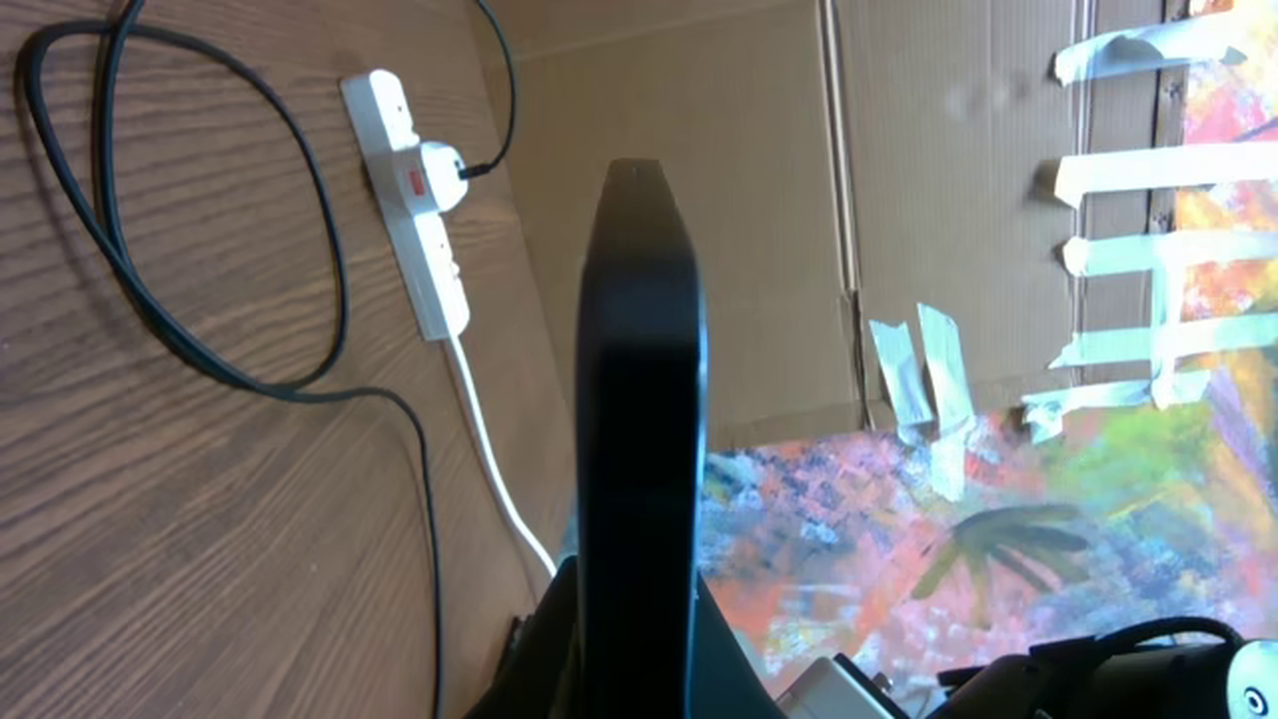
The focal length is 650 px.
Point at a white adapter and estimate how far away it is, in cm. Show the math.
Pixel: (414, 168)
Opposite edges: (383, 71), (467, 323)
Span in the image = sqrt((467 - 383)^2 + (323 - 71)^2) = 266 px
Actual span: about 20.5 cm
Distance from the camera = focal length * actual span / span in the image = 650 * 20.5 / 266 = 50.1 cm
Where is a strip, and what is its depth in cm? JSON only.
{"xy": [1191, 40], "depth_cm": 77.8}
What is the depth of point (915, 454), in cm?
99.3
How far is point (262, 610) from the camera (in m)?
0.31
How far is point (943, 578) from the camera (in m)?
1.07
